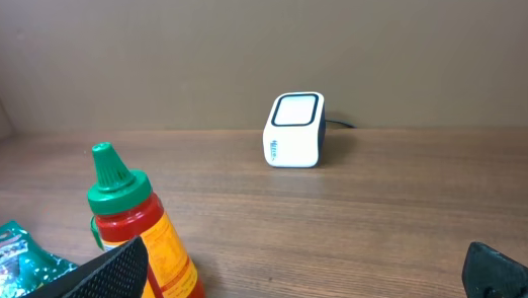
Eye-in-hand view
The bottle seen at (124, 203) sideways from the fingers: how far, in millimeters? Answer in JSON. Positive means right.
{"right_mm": -120}
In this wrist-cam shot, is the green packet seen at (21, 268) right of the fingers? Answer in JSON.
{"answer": false}
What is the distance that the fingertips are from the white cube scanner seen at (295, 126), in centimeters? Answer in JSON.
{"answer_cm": 42.5}
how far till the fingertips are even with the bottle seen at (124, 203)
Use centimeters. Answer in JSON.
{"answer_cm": 10.5}
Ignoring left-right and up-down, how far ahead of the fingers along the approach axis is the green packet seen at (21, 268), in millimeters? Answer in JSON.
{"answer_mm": 189}
